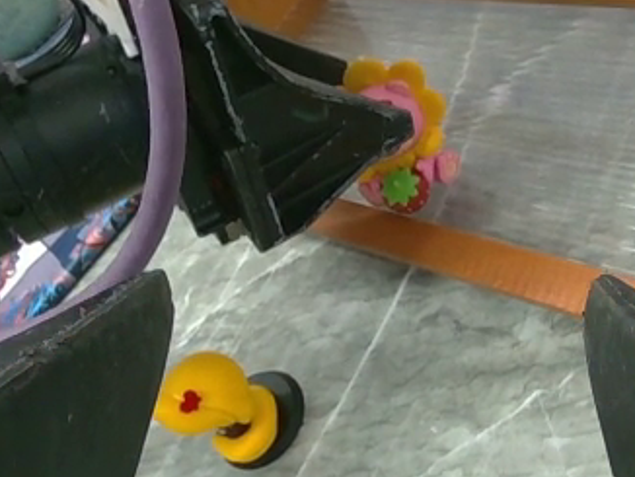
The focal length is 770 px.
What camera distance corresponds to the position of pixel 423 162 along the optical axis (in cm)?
34.2

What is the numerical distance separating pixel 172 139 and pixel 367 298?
7.61 inches

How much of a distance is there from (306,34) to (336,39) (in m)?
0.029

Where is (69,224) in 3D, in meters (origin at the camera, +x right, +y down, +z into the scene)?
(-0.083, -0.005, 0.270)

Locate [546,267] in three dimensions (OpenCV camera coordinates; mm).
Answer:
(92, 12, 302)

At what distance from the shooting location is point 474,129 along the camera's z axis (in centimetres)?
39.4

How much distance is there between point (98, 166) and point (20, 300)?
0.948 feet

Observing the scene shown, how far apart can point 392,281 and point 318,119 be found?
110 mm

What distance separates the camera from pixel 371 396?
341 mm

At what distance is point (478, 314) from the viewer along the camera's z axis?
0.335 metres

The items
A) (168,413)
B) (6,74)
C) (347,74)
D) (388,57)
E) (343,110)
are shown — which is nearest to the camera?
(6,74)

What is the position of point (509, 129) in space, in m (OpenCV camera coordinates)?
(0.098, -0.056, 0.382)

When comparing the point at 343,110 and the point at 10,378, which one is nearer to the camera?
the point at 10,378

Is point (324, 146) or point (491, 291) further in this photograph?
point (491, 291)

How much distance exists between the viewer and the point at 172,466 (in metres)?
0.379

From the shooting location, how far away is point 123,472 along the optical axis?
0.134 meters

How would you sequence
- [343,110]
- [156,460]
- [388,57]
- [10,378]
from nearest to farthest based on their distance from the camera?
[10,378] → [343,110] → [156,460] → [388,57]

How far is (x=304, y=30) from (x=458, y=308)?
0.261 metres

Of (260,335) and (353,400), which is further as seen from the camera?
(260,335)

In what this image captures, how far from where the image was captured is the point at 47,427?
0.106 m

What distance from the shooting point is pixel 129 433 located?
0.443ft

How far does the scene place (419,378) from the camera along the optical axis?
0.334 meters

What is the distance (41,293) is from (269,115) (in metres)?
0.281
